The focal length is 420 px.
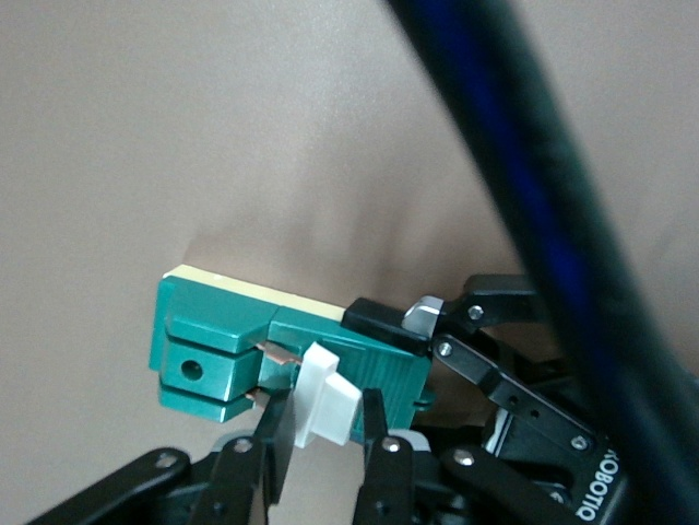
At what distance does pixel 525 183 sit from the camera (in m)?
0.165

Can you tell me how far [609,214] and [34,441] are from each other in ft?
1.011

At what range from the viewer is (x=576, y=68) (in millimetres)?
160

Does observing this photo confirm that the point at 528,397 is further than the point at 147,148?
No

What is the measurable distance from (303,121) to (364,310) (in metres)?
0.082

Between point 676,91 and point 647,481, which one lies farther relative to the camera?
point 676,91

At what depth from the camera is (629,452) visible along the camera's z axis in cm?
13.1

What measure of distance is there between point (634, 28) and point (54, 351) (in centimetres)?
29.4

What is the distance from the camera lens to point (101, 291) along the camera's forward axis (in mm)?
202

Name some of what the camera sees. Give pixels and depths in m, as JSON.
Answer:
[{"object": "green block", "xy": [220, 340], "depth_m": 0.152}]

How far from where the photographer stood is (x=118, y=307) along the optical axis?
0.204 meters

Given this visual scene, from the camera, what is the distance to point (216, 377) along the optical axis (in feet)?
0.512

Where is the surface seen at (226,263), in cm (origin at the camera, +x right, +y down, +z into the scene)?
(-5.7, -0.1, 19.3)

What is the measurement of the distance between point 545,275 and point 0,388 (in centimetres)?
27.4

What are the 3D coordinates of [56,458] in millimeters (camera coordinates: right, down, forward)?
(-163, 107, 231)

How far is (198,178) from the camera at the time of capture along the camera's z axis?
184 mm

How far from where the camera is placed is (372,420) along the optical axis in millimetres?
135

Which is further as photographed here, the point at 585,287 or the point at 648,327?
the point at 648,327
